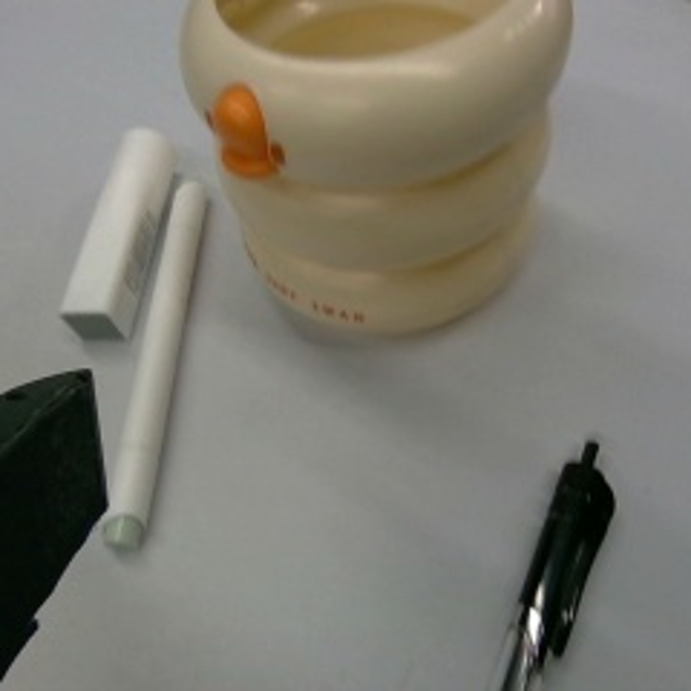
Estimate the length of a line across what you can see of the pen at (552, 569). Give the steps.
Actual size ≈ 1.5 cm
Edge pixels: (531, 562), (586, 580)
Apparent size = √((586 − 531)² + (580 − 562)²) = 58 px
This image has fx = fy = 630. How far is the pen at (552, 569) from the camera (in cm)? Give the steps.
Depth = focal length × actual size ÷ apparent size = 630 × 1.5 ÷ 58 = 16.3 cm
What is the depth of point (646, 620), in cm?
16.0
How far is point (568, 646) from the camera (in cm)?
15.9
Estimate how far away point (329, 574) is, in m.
0.175
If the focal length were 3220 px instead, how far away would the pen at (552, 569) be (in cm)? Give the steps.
Depth = focal length × actual size ÷ apparent size = 3220 × 1.5 ÷ 58 = 83.3 cm
